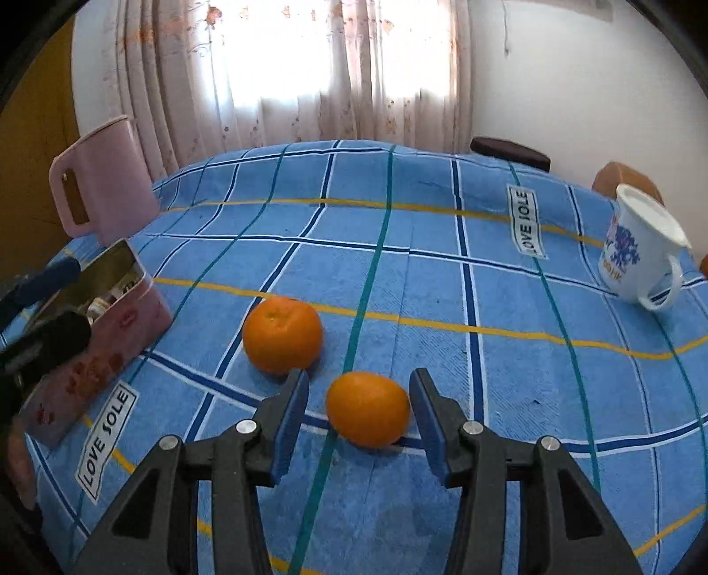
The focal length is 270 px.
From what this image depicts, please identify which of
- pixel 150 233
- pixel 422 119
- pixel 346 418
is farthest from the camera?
pixel 422 119

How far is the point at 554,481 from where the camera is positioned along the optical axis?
4.6 cm

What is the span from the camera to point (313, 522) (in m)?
0.093

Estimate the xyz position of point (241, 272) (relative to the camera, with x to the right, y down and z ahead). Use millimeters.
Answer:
(-101, -28, 223)

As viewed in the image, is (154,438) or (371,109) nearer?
(154,438)

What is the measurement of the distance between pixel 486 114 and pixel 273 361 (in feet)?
8.310

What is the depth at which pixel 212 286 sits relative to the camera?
0.695ft

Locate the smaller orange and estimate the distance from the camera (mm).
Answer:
(367, 408), 106 mm

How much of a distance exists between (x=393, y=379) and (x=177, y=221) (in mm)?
381

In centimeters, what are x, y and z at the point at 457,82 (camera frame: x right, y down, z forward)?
(76.3, -168.7, 144.1)

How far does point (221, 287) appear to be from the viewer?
8.26 inches

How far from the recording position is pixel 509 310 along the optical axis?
0.573 feet

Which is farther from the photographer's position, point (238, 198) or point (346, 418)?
point (238, 198)

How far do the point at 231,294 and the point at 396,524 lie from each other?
19.4cm

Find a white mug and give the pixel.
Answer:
(637, 248)

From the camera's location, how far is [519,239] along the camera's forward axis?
24.4 cm

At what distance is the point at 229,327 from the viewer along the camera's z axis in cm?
17.8

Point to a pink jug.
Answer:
[104, 177]

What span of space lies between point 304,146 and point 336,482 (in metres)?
0.380

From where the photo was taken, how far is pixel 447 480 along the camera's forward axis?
6.2 centimetres
